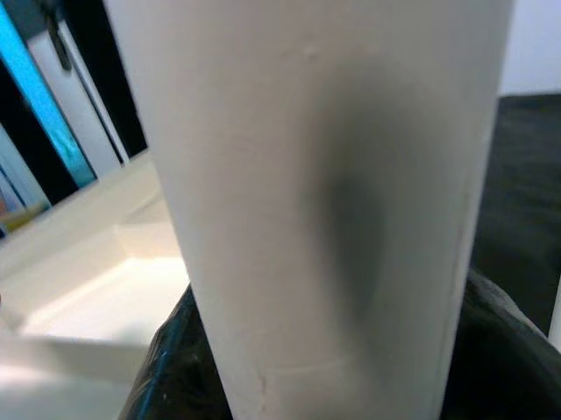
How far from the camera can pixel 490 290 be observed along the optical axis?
6.6cm

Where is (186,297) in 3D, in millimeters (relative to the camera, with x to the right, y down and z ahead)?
(-19, 18, 70)

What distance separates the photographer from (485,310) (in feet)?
0.203

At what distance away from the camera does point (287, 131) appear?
0.138 ft

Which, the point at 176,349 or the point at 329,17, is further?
the point at 176,349

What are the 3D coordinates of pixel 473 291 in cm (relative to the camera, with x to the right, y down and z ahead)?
(3.5, 1.6, 6.5)

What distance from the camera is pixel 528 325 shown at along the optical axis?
6.1 cm

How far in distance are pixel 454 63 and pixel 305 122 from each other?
0.020m

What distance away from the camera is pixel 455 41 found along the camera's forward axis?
0.042 meters

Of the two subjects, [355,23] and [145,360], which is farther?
[145,360]

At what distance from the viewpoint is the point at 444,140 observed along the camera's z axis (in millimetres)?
46

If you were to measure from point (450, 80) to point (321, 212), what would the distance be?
0.023m

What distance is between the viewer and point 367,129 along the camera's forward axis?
0.042 metres

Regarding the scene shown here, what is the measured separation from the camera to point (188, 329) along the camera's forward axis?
6.1cm

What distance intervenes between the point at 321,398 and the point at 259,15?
5.4cm

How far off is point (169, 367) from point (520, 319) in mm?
60

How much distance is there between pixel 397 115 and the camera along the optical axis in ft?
0.138

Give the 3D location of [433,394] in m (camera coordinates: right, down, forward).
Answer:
(0.026, 0.032, 0.060)

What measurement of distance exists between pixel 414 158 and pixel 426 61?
0.012m
